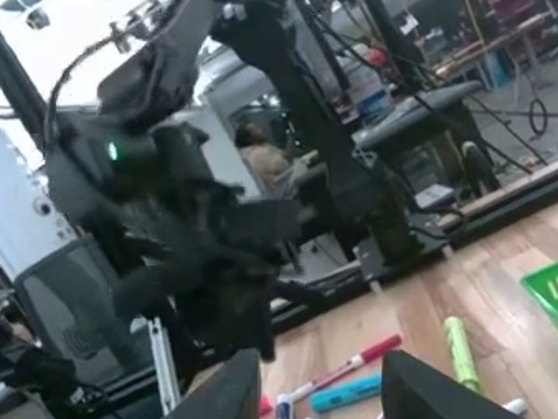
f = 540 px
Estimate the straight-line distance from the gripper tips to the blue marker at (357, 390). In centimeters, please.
roughly 40.7 cm
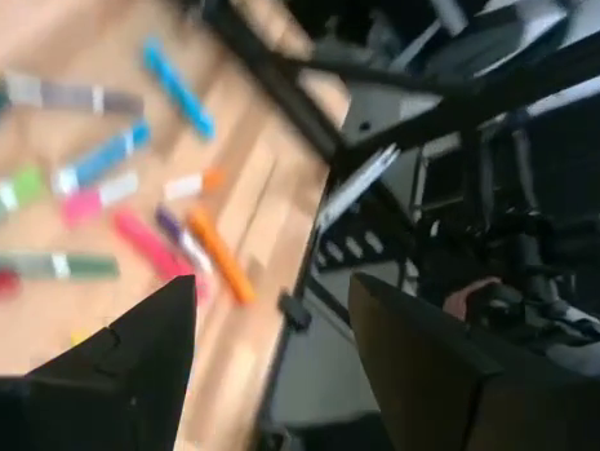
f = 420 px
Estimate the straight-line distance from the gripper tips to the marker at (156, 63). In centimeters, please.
roughly 42.3 cm
